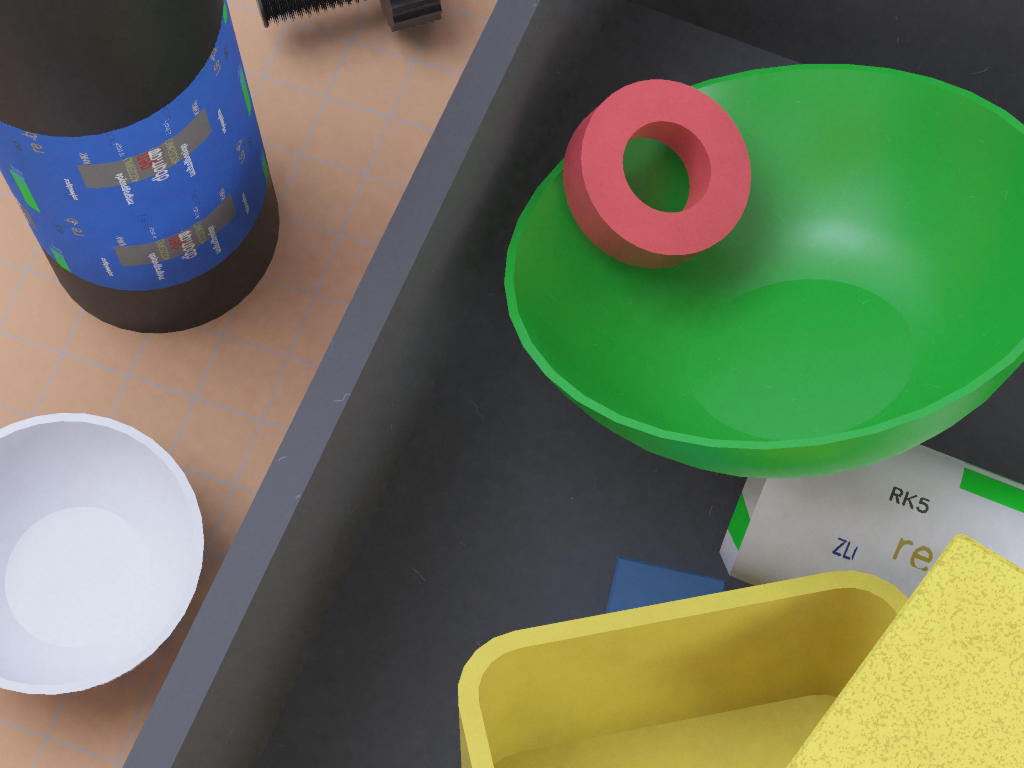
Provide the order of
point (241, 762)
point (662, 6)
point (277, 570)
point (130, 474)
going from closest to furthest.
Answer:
1. point (277, 570)
2. point (241, 762)
3. point (130, 474)
4. point (662, 6)

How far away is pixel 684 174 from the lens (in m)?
0.714

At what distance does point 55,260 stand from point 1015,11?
1.137 feet

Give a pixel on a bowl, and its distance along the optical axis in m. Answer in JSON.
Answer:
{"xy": [803, 283], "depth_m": 0.705}

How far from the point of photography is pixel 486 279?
75.2 centimetres

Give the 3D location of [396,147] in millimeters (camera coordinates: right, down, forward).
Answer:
(-44, -91, 775)

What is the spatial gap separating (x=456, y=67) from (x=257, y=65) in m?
0.078

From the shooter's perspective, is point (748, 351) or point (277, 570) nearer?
point (277, 570)

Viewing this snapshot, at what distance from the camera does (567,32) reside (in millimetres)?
727

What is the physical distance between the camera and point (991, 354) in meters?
0.642

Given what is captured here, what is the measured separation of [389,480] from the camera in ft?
2.377

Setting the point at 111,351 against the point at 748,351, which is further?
the point at 111,351

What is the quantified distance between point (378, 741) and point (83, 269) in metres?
0.193

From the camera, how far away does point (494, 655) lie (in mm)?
608

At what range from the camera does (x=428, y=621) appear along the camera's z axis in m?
0.706

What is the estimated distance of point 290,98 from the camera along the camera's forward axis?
0.783 meters

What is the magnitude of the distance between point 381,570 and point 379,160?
0.163m

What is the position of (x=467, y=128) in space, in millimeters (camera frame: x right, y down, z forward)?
(-14, -81, 643)
